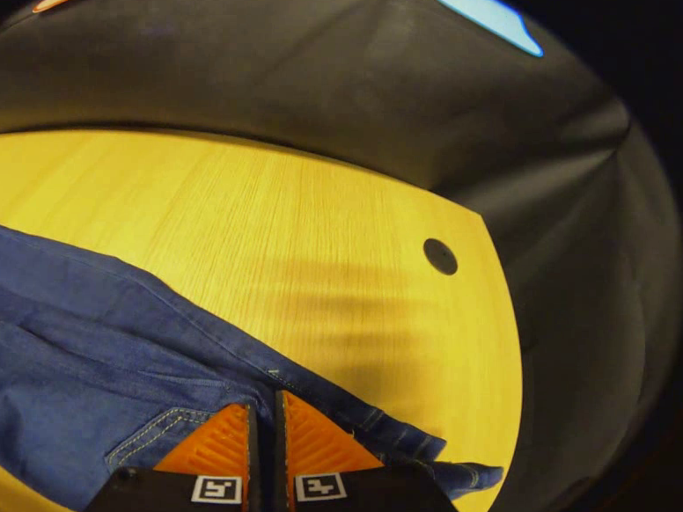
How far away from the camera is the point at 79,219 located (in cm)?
18.6

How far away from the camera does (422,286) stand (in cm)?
27.8

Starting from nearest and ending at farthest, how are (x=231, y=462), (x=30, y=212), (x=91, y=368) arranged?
(x=231, y=462)
(x=91, y=368)
(x=30, y=212)

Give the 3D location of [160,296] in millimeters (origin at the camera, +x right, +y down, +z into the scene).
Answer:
(-132, 32, 175)

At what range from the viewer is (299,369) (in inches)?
7.07

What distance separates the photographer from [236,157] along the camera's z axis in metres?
0.306

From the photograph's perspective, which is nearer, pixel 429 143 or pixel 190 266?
pixel 190 266

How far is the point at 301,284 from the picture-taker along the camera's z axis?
0.752ft

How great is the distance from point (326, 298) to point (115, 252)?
0.621 ft

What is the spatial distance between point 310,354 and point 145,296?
13.5 cm

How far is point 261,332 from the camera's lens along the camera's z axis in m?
0.192

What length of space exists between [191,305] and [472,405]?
0.277m

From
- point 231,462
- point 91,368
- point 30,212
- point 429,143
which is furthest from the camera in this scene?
point 429,143

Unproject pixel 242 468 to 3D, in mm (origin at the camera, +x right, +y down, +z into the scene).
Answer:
(-27, 80, 64)

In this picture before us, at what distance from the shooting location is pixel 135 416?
11.2 centimetres

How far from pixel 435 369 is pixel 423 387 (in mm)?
23

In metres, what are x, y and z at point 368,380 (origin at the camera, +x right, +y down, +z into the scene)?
(0.026, 0.107, 0.199)

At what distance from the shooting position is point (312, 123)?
12.29 inches

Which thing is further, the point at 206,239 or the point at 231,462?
the point at 206,239

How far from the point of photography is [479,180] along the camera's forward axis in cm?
41.6

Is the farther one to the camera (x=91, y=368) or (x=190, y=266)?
(x=190, y=266)

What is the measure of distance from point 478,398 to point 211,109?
0.465 metres

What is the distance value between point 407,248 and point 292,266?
5.32 inches
